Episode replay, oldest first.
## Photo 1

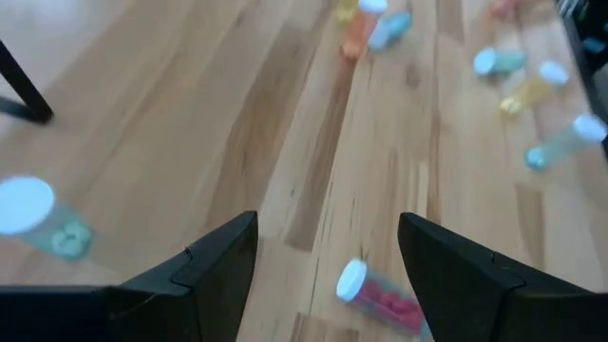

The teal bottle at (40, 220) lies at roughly 13.6 cm from the camera.
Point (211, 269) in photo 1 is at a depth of 6.5 cm.
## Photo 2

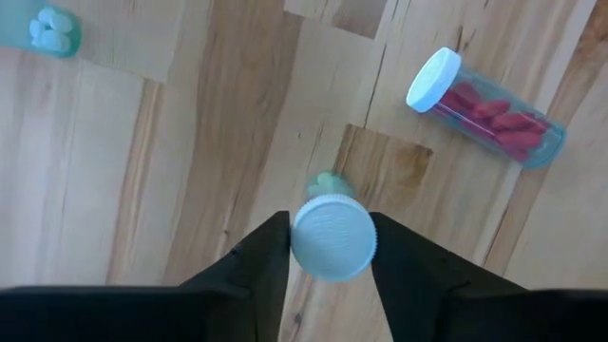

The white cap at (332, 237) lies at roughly 8.9 cm from the camera.
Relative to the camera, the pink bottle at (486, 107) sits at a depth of 13.5 cm.
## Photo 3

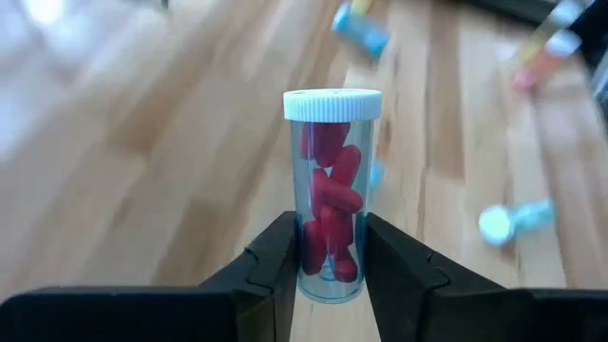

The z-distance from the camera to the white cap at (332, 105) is 7.8 cm.
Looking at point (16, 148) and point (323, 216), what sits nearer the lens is point (323, 216).
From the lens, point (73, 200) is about 21.1 cm away.
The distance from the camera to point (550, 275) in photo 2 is 16.6 cm.
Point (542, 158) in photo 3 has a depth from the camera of 31.9 cm.
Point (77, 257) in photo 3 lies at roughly 19.4 cm from the camera.
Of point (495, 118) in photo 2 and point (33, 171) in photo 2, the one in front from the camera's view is point (495, 118) in photo 2.
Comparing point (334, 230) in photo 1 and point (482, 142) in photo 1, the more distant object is point (482, 142) in photo 1.
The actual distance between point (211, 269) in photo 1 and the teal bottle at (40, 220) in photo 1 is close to 12.2 cm.
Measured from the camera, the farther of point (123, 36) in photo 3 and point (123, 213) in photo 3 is point (123, 36) in photo 3.
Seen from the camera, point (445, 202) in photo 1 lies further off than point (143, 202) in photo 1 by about 6.5 cm.
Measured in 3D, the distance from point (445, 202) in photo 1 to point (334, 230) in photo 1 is 11.0 cm.
